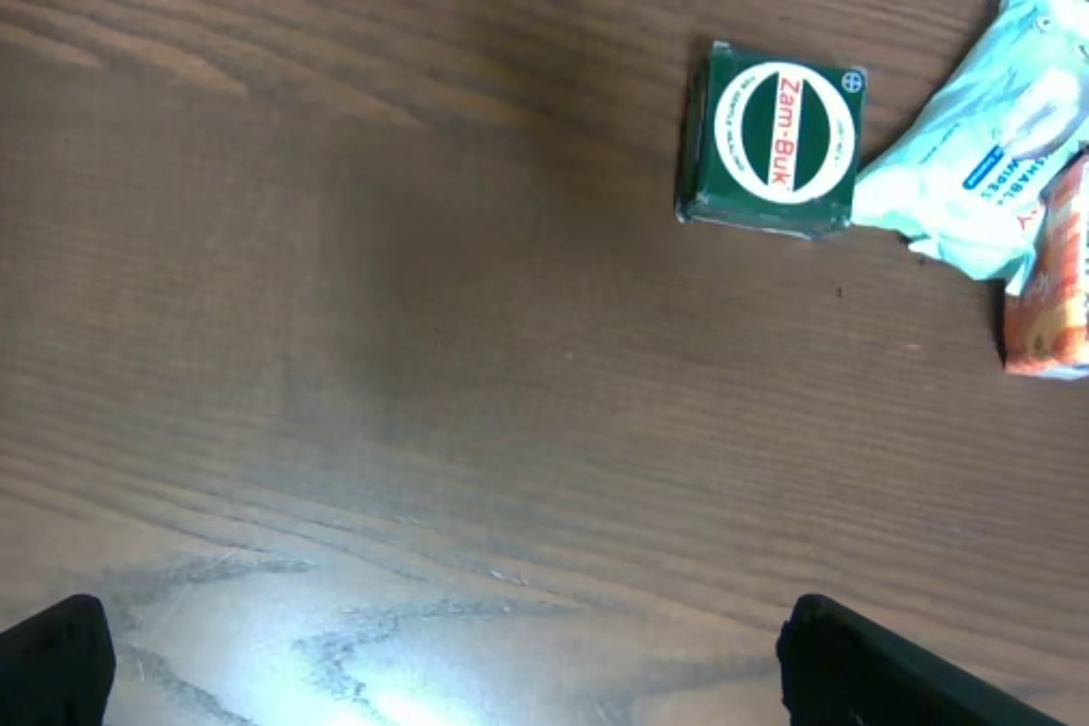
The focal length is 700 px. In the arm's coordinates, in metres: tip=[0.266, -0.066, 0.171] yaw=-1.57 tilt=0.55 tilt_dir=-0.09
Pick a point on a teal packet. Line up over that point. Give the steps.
Teal packet: at (1029, 98)
Spot straight below the gripper: (411, 516)
Error right in the image ≈ 0.232 m
Error up in the image ≈ 0.162 m
Image right, in the arm's axes = (cos(yaw), sin(yaw)) = (cos(-1.57), sin(-1.57)) = (0.001, -1.000)
Image up, in the arm's axes = (-sin(yaw), cos(yaw)) = (1.000, 0.001)
Move = error right × image right + error up × image up = 0.232 × (0.001, -1.000) + 0.162 × (1.000, 0.001) = (0.162, -0.232) m
New position = tip + move = (0.266, -0.066) + (0.162, -0.232) = (0.428, -0.298) m
Length of the move = √(0.162² + (-0.232)²) = 0.283 m
Lined up before the move (within 0.02 m)? 0.283 ≥ 0.02, so no
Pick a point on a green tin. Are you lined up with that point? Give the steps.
Green tin: at (771, 130)
Spot straight below the gripper: (411, 516)
Error right in the image ≈ 0.134 m
Error up in the image ≈ 0.149 m
Image right, in the arm's axes = (cos(yaw), sin(yaw)) = (cos(-1.57), sin(-1.57)) = (0.001, -1.000)
Image up, in the arm's axes = (-sin(yaw), cos(yaw)) = (1.000, 0.001)
Move = error right × image right + error up × image up = 0.134 × (0.001, -1.000) + 0.149 × (1.000, 0.001) = (0.149, -0.134) m
New position = tip + move = (0.266, -0.066) + (0.149, -0.134) = (0.415, -0.200) m
Length of the move = √(0.149² + (-0.134)²) = 0.200 m
Lined up (within 0.02 m)? 0.200 ≥ 0.02, so no
